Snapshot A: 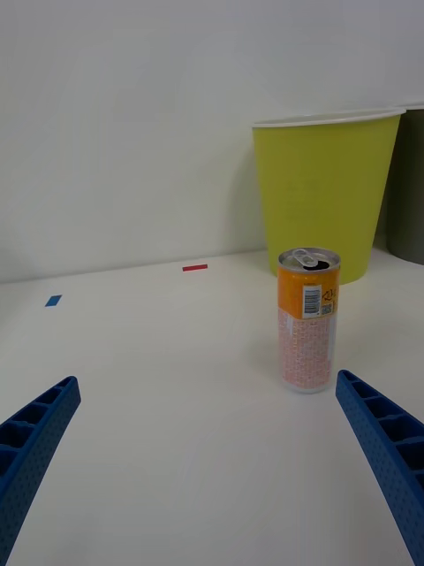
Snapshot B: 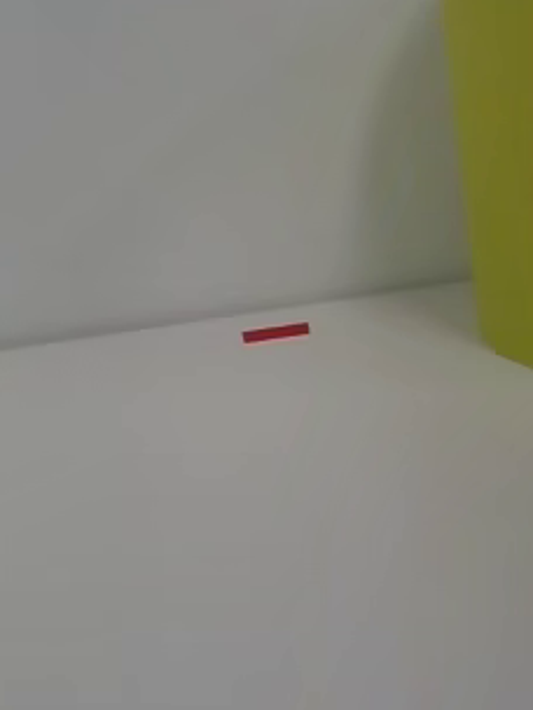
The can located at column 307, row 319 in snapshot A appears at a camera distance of 11.6 in.
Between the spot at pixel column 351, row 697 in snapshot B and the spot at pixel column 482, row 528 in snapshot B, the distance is 4.6 in.
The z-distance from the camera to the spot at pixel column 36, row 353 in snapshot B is 26.1 in.
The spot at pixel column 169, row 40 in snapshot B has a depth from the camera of 23.1 in.
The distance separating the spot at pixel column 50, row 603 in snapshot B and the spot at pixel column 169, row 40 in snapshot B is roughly 14.2 in.
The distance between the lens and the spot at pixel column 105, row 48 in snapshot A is 19.9 in.
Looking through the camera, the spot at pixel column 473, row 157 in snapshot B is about 20.5 in away.
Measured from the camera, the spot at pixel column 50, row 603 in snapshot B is 16.1 in away.
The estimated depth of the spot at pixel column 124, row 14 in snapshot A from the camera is 19.3 in.
